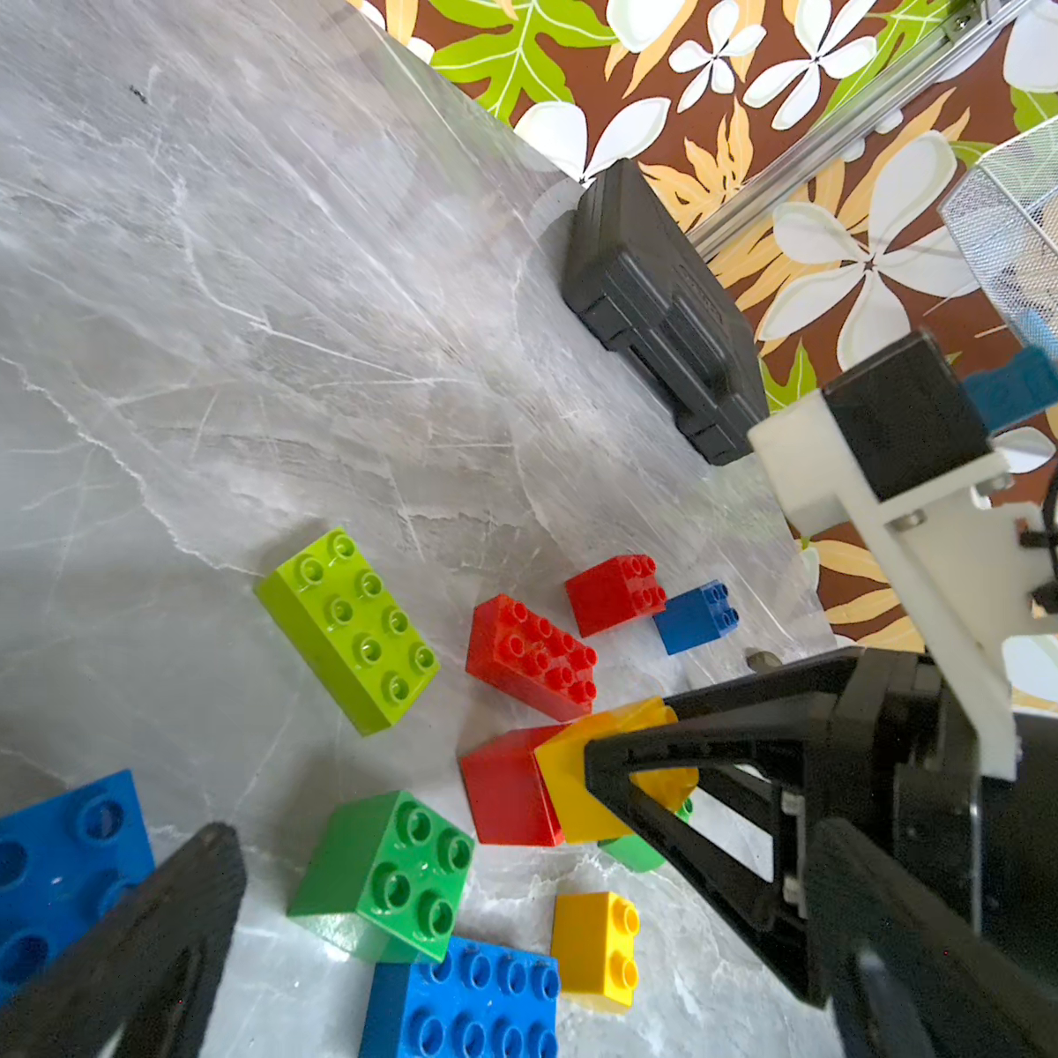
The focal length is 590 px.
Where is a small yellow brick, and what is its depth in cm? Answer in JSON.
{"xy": [597, 948], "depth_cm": 22.1}
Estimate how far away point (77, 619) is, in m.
0.165
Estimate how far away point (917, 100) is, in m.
0.675
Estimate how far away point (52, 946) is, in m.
0.108
